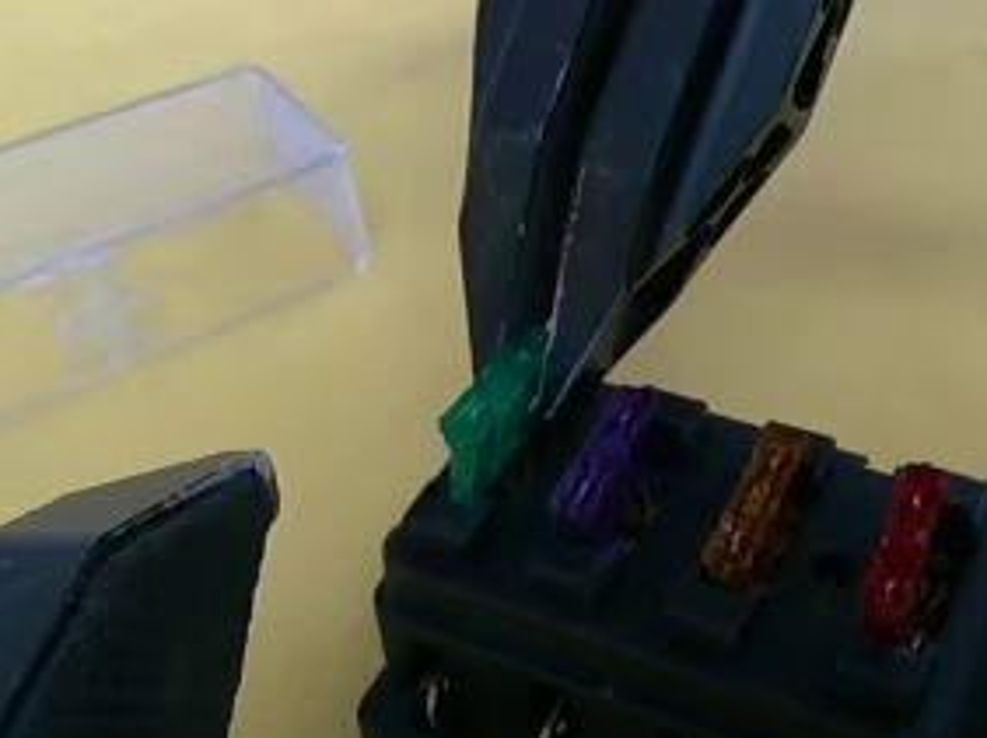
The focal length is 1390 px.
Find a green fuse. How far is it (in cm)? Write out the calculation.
Position in the image: (484, 428)
Edges: (449, 472), (545, 357)
Size in the image = √((545 - 449)² + (472 - 357)²) = 150 px
Physical size ≈ 1.6 cm
Depth = focal length × physical size / size in the image = 1390 × 1.6 / 150 = 14.8 cm
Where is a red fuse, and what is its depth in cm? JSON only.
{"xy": [897, 585], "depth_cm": 14.2}
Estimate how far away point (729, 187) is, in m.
0.143
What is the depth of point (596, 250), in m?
0.142
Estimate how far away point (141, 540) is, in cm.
7.9
